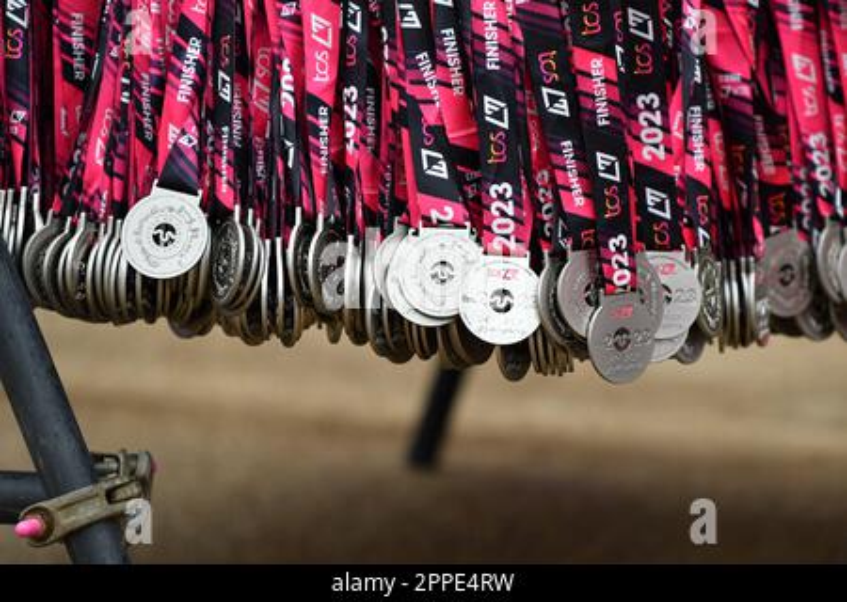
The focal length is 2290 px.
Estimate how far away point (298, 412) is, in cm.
305.3
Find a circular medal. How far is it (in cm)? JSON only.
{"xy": [352, 294], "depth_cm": 154.6}
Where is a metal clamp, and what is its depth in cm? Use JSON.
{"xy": [91, 499], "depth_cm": 143.2}
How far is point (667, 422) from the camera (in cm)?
304.1
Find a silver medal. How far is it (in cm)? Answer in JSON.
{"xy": [326, 269], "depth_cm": 155.0}
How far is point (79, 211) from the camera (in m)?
1.568
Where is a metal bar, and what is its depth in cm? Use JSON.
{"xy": [435, 420], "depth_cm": 271.4}
